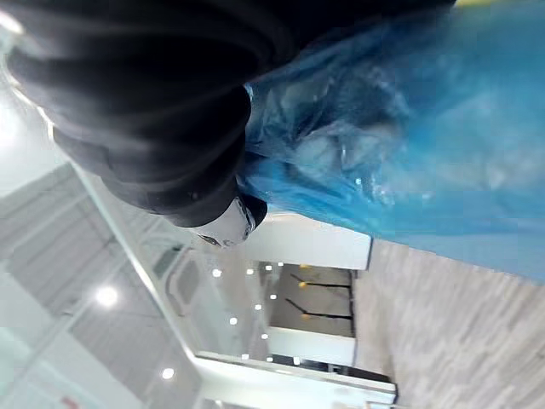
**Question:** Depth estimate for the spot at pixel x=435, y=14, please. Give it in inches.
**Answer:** 1.7

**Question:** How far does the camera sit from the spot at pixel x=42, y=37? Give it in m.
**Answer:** 0.036

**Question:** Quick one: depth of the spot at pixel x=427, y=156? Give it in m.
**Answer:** 0.073

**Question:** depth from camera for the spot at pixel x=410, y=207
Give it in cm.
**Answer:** 8.1

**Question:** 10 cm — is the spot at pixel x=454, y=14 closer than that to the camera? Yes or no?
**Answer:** yes

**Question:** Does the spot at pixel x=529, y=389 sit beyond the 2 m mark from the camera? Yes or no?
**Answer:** no

